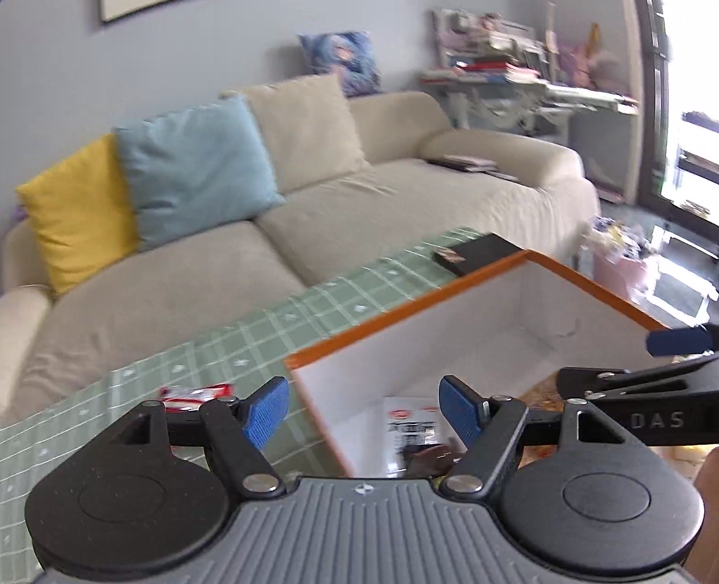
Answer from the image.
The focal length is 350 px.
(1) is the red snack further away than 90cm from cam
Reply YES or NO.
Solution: NO
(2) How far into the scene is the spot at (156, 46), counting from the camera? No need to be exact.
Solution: 88cm
